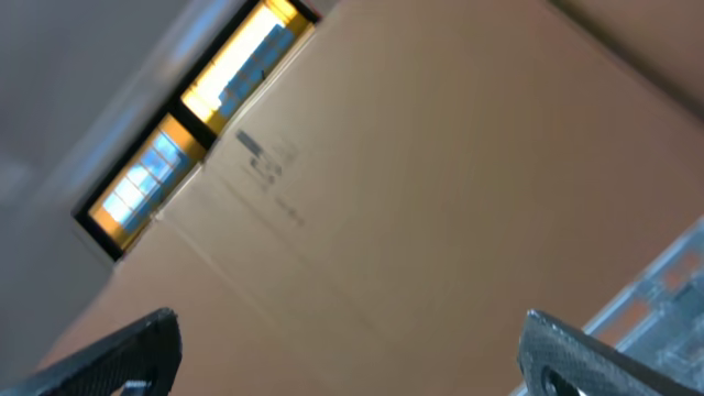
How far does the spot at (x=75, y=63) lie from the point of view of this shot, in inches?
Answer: The depth is 53.1 in.
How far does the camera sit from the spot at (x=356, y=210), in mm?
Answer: It's 683 mm away.
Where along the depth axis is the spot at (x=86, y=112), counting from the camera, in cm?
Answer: 142.0 cm.
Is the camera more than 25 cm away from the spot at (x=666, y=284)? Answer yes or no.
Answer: Yes
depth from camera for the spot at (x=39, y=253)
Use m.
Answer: Around 1.507 m.
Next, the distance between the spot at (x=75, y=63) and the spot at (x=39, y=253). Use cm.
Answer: ~81.8 cm
